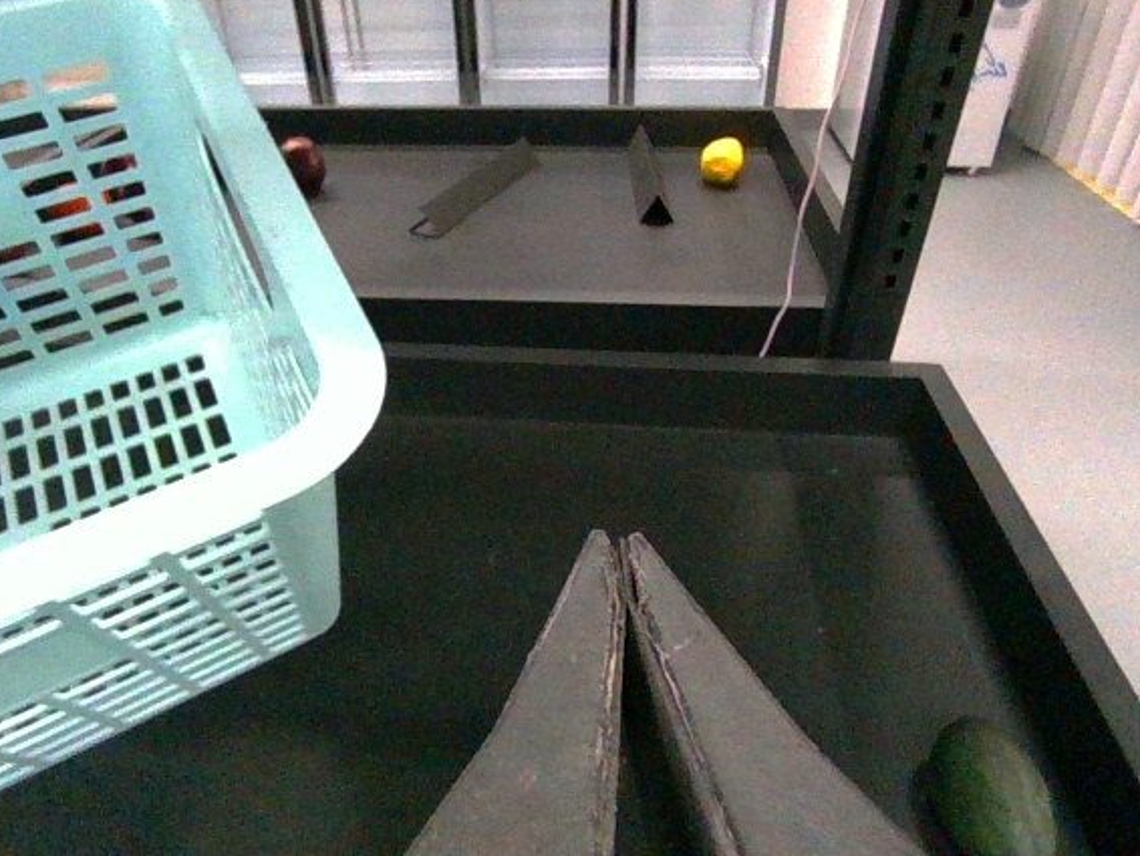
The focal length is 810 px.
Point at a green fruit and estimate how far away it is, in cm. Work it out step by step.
Pixel: (993, 788)
Endpoints: (923, 786), (1046, 786)
Span in the image = 1046 - 923 = 123 px
True span ≈ 6.7 cm
Distance from the camera = focal length · true span / span in the image = 810 · 6.7 / 123 = 44.1 cm
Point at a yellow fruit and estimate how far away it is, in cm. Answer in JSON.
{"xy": [722, 162], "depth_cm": 126.4}
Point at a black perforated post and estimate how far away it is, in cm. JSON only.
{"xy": [923, 113], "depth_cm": 63.0}
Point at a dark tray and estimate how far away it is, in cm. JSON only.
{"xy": [1034, 556], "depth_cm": 54.6}
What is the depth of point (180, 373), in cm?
43.8
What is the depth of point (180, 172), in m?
0.390
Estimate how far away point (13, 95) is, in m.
0.352
